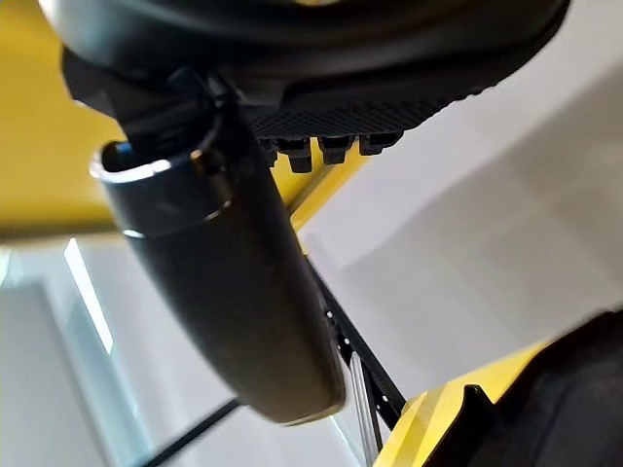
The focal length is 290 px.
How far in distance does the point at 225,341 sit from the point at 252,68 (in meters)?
0.06

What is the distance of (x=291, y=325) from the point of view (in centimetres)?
7.3

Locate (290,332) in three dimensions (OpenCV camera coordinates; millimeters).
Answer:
(-5, 23, 74)

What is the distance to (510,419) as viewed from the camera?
181 millimetres

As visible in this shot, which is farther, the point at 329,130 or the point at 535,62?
the point at 535,62

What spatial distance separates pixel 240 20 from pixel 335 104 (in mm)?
21

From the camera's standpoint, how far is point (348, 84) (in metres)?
0.05

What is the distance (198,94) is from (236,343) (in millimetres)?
55

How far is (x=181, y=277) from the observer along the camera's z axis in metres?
0.06

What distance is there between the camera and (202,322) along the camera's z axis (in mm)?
68

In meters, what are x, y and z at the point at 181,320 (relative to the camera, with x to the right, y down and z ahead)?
(-0.031, 0.019, 0.070)

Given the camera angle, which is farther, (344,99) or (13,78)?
(13,78)

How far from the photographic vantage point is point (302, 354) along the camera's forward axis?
0.260 ft

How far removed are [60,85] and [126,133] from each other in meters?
0.22

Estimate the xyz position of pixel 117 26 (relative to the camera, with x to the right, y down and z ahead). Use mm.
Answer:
(-28, -31, 43)

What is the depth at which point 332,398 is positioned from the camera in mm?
93

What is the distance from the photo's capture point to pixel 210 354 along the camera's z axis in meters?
0.08

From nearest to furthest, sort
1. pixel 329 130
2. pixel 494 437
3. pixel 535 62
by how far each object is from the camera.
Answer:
pixel 329 130 → pixel 494 437 → pixel 535 62

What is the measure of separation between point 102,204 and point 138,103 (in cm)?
34.3

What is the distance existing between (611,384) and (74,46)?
0.902 feet

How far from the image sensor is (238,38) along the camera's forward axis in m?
0.04

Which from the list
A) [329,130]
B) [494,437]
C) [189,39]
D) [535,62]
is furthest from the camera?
[535,62]

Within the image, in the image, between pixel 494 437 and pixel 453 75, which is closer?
pixel 453 75
